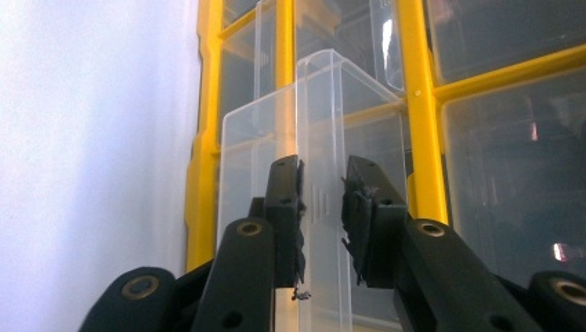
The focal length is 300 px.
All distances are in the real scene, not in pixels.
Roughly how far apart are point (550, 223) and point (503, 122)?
0.045 meters

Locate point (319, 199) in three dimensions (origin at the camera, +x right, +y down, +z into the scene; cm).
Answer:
(0.8, 1.1, 9.2)

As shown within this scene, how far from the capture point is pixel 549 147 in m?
0.121

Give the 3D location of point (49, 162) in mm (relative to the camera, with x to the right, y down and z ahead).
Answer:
(-165, -2, 202)

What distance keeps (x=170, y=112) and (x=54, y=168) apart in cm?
10.0

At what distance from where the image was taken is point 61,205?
0.204 meters

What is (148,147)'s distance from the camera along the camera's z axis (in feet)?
0.833

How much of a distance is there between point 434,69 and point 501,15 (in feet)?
0.116

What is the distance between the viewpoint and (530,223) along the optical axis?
12.2 centimetres

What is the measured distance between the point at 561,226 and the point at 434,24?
4.41 inches

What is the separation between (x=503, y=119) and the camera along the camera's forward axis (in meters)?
0.133

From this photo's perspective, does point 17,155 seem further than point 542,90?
Yes

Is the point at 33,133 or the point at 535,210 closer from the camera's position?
the point at 535,210

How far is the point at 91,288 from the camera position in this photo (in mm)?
210

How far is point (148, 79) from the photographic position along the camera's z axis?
0.859 ft

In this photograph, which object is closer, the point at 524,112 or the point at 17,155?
the point at 524,112

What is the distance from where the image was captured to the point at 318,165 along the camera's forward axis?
0.095m

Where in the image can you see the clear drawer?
[314,159]
